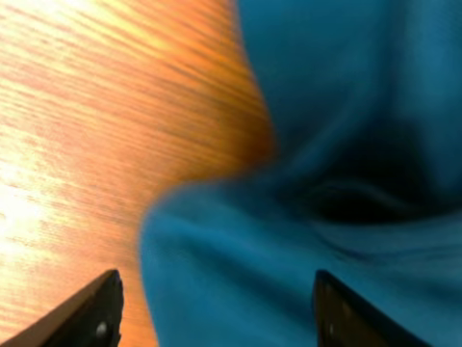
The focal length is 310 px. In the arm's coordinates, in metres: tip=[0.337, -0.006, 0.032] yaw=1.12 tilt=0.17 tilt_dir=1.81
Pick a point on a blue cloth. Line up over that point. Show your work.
Blue cloth: pixel (385, 202)
Spot straight below the gripper: (206, 226)
Error right in the image ~ 0.077 m
Error up in the image ~ 0.008 m
Image right, in the arm's axes = (cos(yaw), sin(yaw)) = (cos(1.12), sin(1.12)) = (0.436, 0.900)
Image up, in the arm's axes = (-sin(yaw), cos(yaw)) = (-0.900, 0.436)
Move = error right * image right + error up * image up = 0.077 * (0.436, 0.900) + 0.008 * (-0.900, 0.436) = (0.026, 0.073) m
Goal = tip + move = (0.337, -0.006) + (0.026, 0.073) = (0.363, 0.067) m
Distance to move = sqrt(0.026**2 + 0.073**2) = 0.077 m
Lined up already (within 0.02 m)? 0.077 >= 0.02, so no
